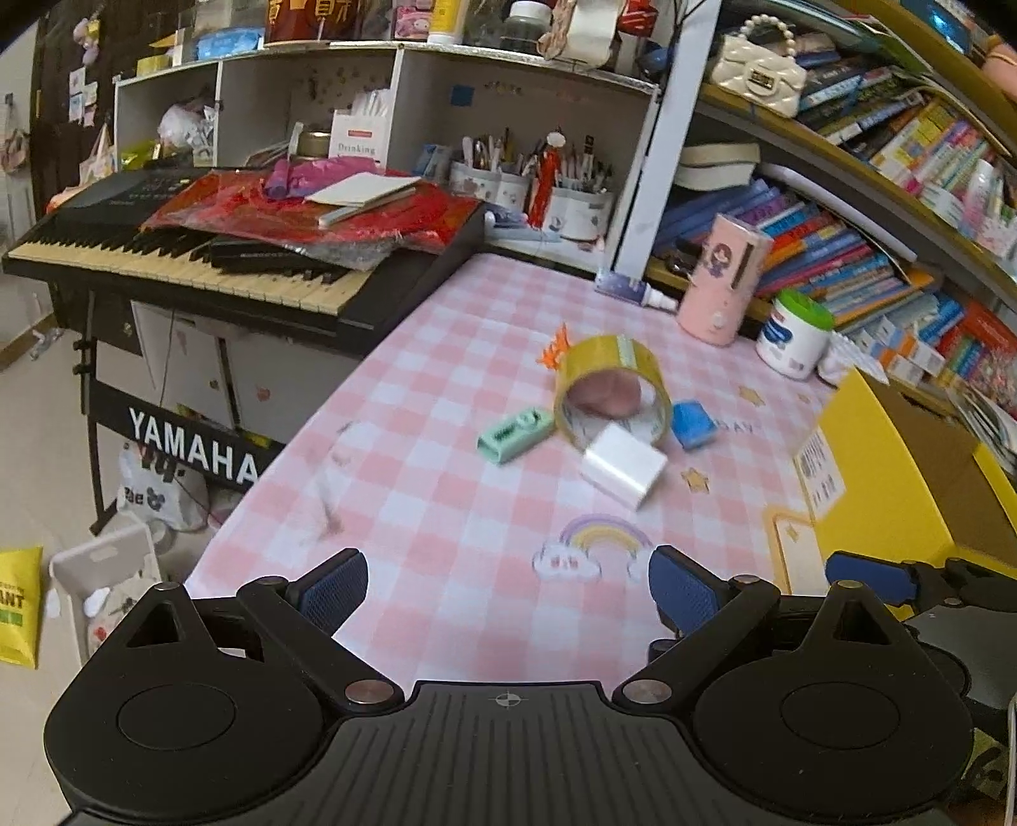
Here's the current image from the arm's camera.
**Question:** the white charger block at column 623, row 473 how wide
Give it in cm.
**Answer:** 5.4 cm

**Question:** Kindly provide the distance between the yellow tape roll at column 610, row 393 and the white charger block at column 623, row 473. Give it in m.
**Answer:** 0.085 m

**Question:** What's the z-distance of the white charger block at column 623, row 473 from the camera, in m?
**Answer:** 0.318 m

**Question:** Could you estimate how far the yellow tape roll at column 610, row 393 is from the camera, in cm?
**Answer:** 37.7 cm

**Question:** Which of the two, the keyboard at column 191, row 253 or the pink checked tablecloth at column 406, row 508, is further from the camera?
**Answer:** the keyboard

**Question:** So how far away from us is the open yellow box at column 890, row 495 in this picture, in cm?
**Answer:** 26.1 cm

